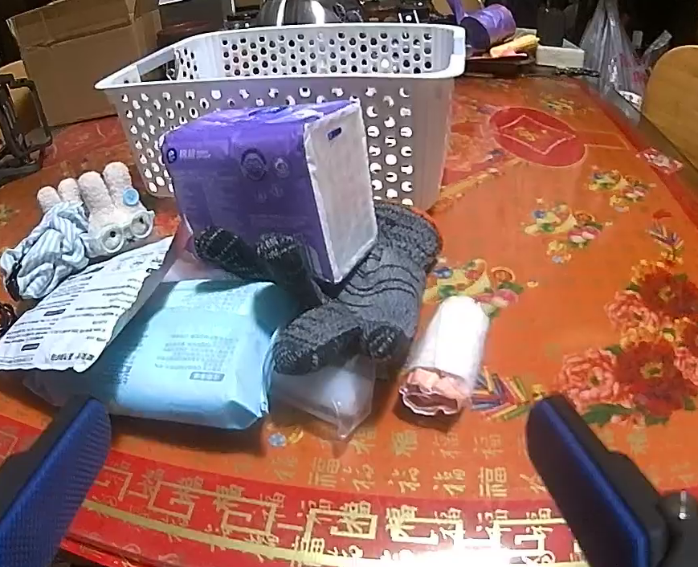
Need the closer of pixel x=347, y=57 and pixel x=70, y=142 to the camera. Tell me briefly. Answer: Of pixel x=347, y=57 and pixel x=70, y=142, the camera is closer to pixel x=347, y=57.
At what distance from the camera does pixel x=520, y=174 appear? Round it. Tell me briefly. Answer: The camera is separated from pixel x=520, y=174 by 18 inches.
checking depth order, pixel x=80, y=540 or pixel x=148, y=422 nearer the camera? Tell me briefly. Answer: Comparing how far pixel x=80, y=540 and pixel x=148, y=422 are from the camera, the nearer is pixel x=80, y=540.
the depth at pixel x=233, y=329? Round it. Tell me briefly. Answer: From the lens, pixel x=233, y=329 is about 10 inches away.
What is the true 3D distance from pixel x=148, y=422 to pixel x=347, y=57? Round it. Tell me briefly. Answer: In the real scene, pixel x=148, y=422 and pixel x=347, y=57 are separated by 16 inches, point to point.
